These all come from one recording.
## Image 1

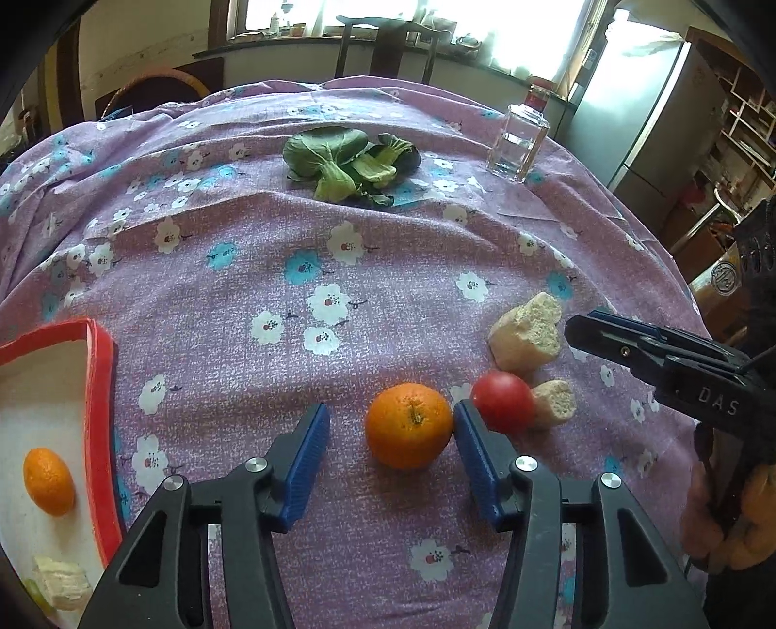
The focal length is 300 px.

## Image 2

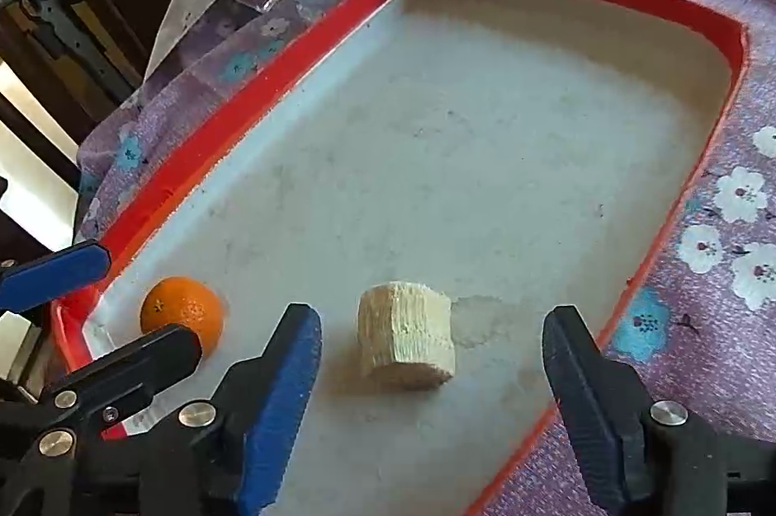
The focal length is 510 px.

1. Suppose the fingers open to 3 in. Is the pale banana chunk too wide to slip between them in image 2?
No
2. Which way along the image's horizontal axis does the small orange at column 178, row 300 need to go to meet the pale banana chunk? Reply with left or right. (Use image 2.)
Right
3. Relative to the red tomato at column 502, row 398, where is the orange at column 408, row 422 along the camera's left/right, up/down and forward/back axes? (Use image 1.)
1.6 in left, 0.2 in down and 0.6 in back
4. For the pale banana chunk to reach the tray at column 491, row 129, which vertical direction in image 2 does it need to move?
Up
